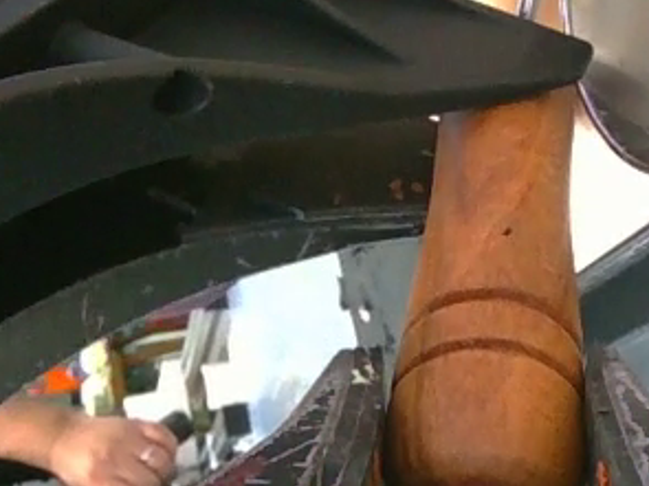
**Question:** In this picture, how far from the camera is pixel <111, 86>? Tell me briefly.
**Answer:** Approximately 14.7 cm.

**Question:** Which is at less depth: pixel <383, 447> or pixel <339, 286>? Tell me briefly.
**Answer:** Closer: pixel <383, 447>

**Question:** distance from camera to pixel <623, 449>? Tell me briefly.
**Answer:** It's about 9.8 cm away.

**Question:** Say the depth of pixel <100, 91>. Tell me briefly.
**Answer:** Its depth is about 14.6 cm.

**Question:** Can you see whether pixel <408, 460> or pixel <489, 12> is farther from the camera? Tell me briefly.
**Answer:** I'd go with pixel <489, 12>.

